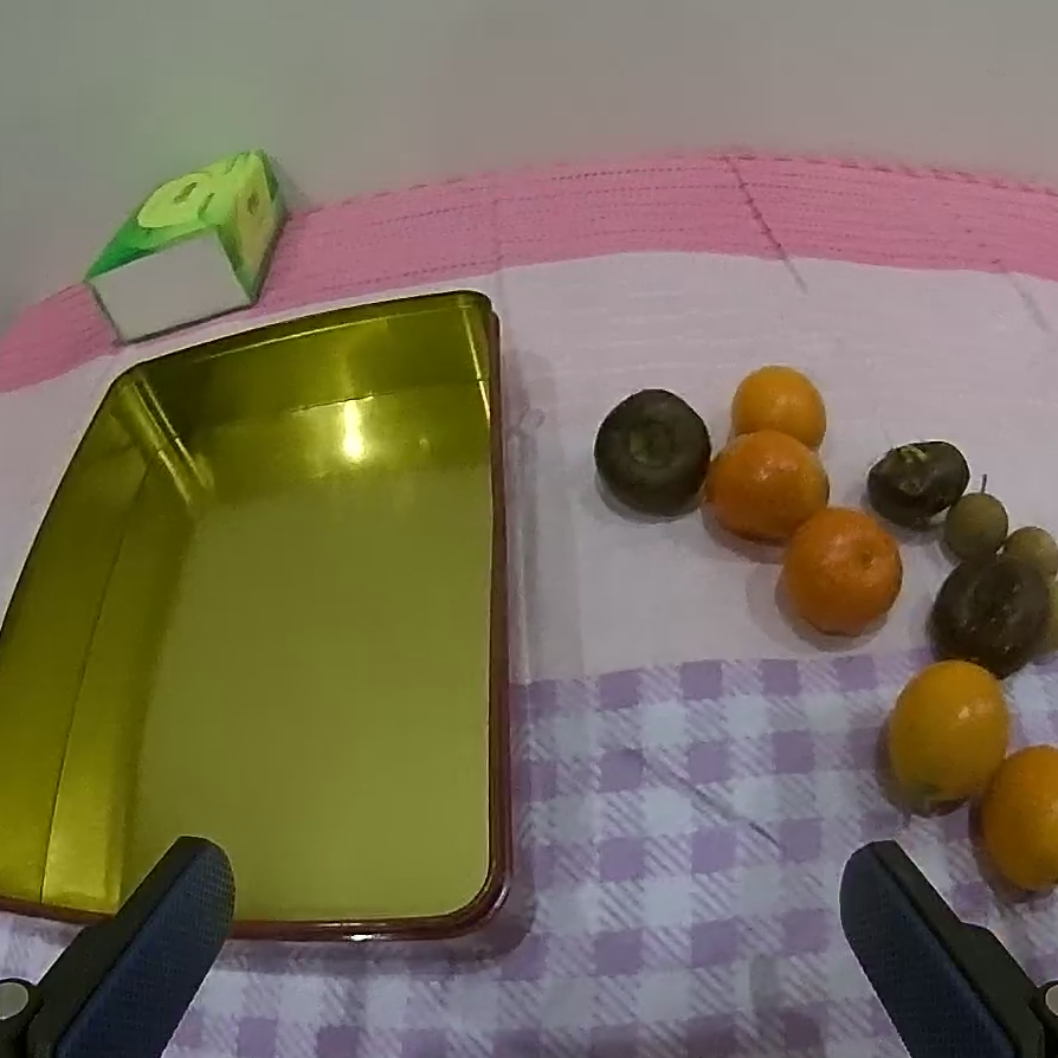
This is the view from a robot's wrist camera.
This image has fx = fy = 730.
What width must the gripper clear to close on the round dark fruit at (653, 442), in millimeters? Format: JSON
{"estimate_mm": 42}
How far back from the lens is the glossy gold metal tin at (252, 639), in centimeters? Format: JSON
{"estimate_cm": 24.5}
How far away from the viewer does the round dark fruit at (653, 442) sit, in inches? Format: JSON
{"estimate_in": 9.5}
